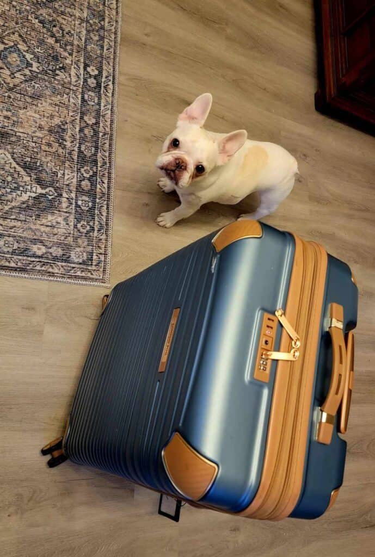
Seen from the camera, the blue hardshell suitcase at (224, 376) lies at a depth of 93.6 cm.
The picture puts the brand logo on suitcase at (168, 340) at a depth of 105.1 cm.
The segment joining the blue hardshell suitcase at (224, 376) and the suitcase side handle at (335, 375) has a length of 18.2 cm.
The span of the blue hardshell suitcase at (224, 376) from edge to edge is 47.3 cm.
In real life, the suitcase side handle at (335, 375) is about 21.9 cm long.
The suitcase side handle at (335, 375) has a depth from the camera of 98.2 cm.
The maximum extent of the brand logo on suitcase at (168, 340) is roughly 11.2 cm.
